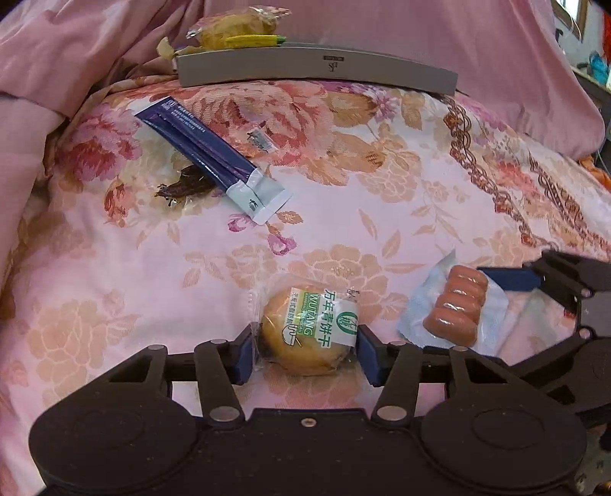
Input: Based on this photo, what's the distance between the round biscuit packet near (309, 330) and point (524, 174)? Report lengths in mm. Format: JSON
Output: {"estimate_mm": 420}
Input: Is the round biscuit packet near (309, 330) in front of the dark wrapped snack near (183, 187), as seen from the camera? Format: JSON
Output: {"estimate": true}
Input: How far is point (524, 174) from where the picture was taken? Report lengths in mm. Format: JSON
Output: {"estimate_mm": 330}
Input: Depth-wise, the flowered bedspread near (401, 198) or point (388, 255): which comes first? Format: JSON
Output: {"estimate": "point (388, 255)"}
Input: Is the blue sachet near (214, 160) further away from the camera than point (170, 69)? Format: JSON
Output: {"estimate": false}
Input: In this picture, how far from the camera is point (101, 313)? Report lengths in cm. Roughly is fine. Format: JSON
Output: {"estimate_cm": 14}
